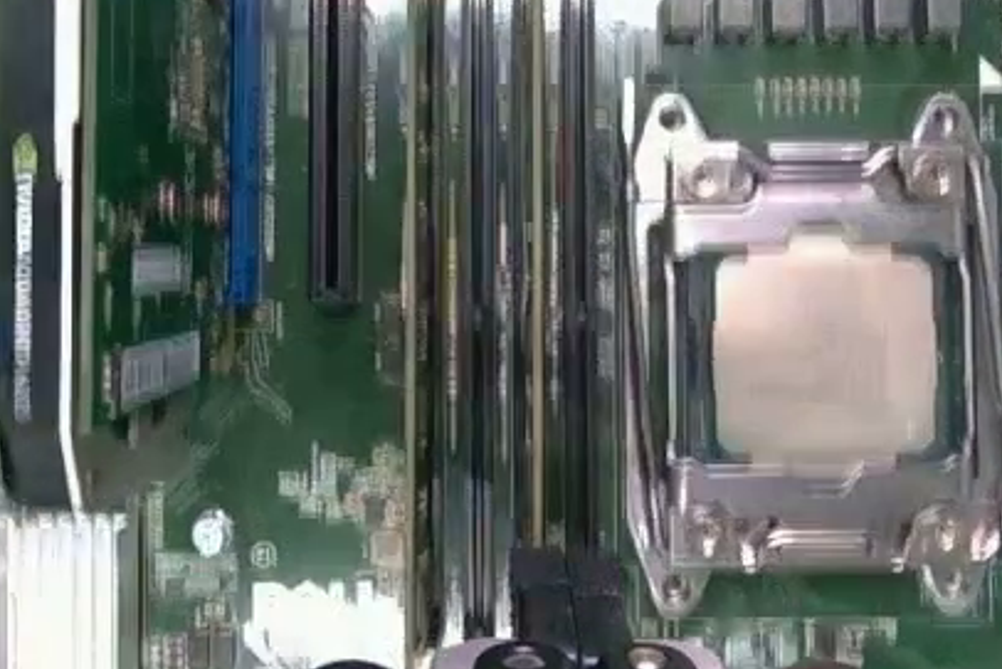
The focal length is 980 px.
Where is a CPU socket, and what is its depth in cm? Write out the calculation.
Location: (820, 418)
Opposite edges: (823, 141), (823, 569)
Size in the image = 569 - 141 = 428 px
Actual size ≈ 8.4 cm
Distance from the camera = focal length * actual size / size in the image = 980 * 8.4 / 428 = 19.2 cm
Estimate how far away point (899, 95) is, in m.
0.198
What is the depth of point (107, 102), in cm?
13.2
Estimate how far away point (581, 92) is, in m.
0.197
